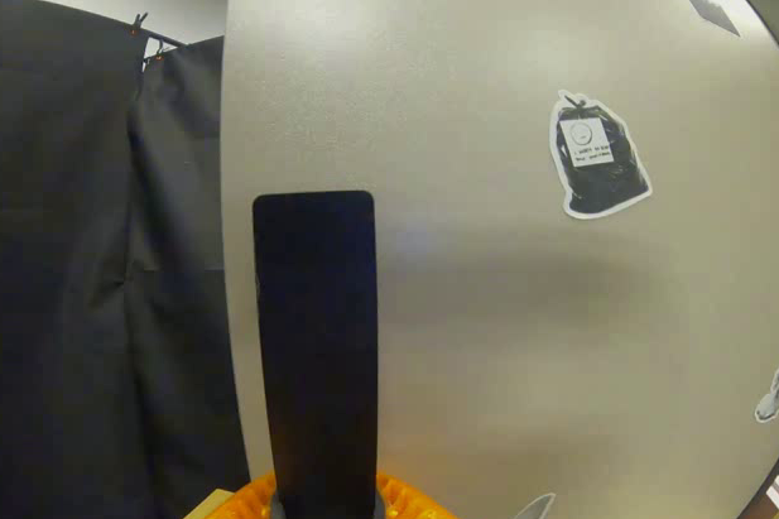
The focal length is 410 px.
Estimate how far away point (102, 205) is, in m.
0.991
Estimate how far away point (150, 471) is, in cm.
98.4
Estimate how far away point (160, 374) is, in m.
0.990
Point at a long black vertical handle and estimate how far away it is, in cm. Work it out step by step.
Pixel: (317, 224)
Endpoints: (264, 383), (376, 379)
Size in the image = sqrt((376 - 264)^2 + (383 - 379)^2) = 112 px
Physical size ≈ 3.1 cm
Distance = focal length * physical size / size in the image = 410 * 3.1 / 112 = 11.3 cm
